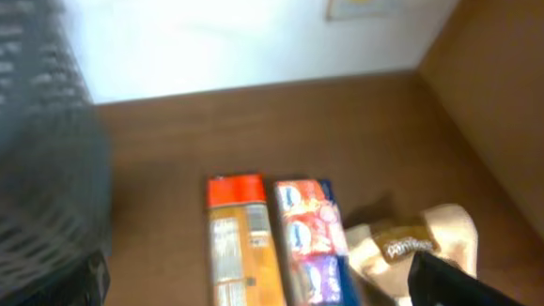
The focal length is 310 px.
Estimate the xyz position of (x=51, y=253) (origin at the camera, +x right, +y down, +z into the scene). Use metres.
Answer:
(-0.211, 0.096, 0.279)

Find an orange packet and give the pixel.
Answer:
[239,249]

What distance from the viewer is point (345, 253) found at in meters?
0.364

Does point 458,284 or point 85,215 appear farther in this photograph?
point 85,215

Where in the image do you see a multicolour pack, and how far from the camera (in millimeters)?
(309, 239), 369 millimeters

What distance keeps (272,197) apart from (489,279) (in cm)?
31.0

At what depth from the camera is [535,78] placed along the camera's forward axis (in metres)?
0.455

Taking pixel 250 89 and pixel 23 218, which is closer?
pixel 23 218

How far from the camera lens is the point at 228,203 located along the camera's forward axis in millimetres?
422

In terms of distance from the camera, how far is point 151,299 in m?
0.374

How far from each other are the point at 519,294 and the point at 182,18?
610 mm

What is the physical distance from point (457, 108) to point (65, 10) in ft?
2.239

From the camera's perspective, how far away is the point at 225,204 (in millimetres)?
421

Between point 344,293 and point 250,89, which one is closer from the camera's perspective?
point 344,293

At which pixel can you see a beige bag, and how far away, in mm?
(412,244), 384 mm

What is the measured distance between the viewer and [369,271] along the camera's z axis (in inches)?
15.66

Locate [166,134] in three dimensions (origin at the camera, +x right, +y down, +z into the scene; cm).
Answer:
(-18.5, -3.2, 52.9)

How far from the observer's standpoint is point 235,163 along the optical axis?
501 millimetres

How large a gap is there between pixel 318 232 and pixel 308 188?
0.063 m

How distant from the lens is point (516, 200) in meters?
0.491
